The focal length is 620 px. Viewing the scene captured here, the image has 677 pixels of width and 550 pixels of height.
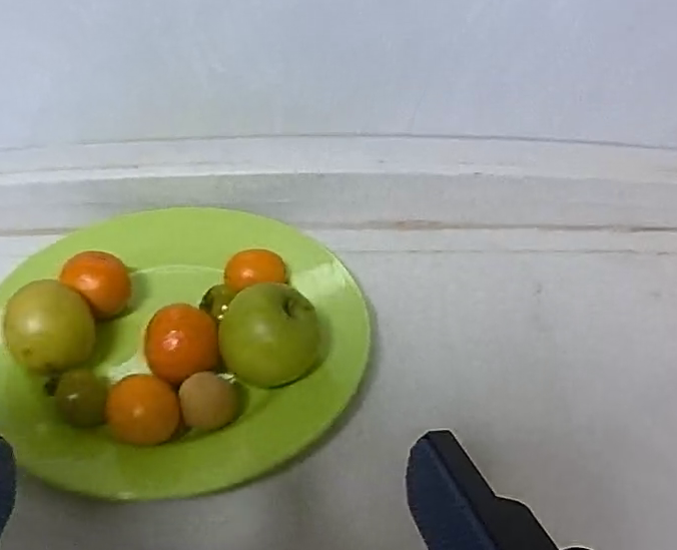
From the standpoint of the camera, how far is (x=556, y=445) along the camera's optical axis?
0.289 m

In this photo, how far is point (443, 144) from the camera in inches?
16.16

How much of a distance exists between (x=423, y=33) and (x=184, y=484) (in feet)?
0.953

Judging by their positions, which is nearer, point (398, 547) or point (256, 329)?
point (398, 547)

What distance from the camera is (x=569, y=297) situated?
0.380 metres

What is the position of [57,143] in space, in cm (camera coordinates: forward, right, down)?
(38.7, -19.1, -9.1)

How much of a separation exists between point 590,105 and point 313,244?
0.220 meters

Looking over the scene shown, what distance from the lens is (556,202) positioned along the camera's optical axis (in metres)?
0.427

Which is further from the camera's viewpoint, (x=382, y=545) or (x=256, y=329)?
(x=256, y=329)

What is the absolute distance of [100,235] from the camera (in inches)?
14.87

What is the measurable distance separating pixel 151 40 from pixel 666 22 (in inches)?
13.73

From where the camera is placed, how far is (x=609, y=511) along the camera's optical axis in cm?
25.8

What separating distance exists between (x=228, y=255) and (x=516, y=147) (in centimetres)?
21.1

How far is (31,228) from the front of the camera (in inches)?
15.99

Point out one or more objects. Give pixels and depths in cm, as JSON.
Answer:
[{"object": "small dark-green fruit", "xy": [83, 397], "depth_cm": 26.5}, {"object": "white tabletop", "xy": [554, 380], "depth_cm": 32.4}]

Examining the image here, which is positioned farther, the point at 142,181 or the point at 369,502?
the point at 142,181

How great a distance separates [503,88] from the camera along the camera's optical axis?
0.389m

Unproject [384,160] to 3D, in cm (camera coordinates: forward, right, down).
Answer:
(40.9, 3.2, -7.5)
